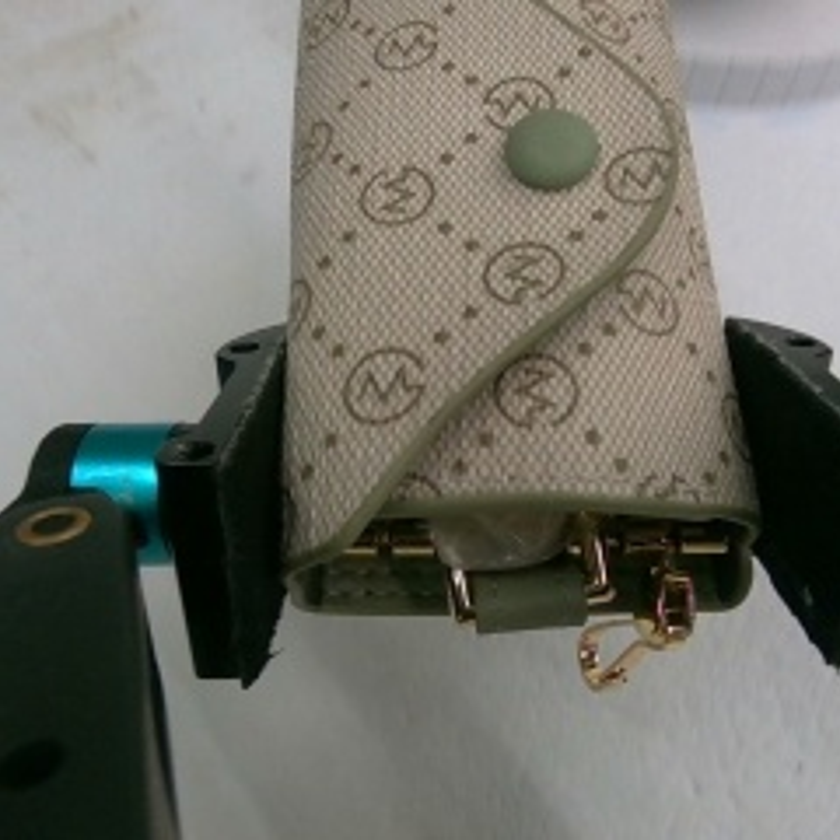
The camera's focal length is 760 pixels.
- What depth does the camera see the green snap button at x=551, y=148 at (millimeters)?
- 96 mm
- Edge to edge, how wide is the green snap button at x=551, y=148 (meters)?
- 0.012 m
